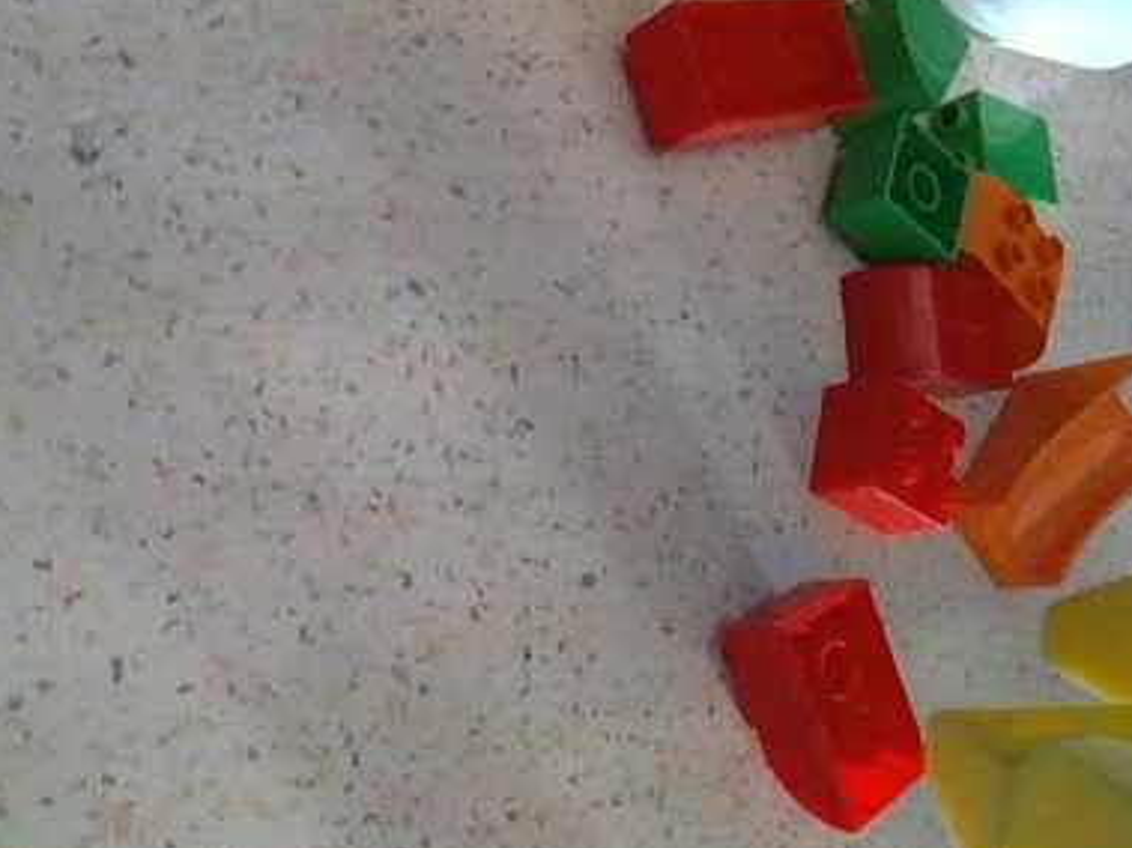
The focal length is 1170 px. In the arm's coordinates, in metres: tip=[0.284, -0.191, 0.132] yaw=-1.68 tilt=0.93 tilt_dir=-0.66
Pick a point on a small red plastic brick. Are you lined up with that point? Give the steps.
Small red plastic brick: pixel (810, 658)
Spot straight below the gripper: (60, 743)
Error right in the image ≈ 0.151 m
Error up in the image ≈ 0.017 m
Image right, in the arm's axes = (cos(yaw), sin(yaw)) = (cos(-1.68), sin(-1.68)) = (-0.109, -0.994)
Image up, in the arm's axes = (-sin(yaw), cos(yaw)) = (0.994, -0.109)
Move = error right * image right + error up * image up = 0.151 * (-0.109, -0.994) + 0.017 * (0.994, -0.109) = (0.000, -0.152) m
Goal = tip + move = (0.284, -0.191) + (0.000, -0.152) = (0.284, -0.343) m
Length of the move = sqrt(0.000^2 + (-0.152)^2) = 0.152 m
Lined up (within 0.02 m)? 0.152 >= 0.02, so no
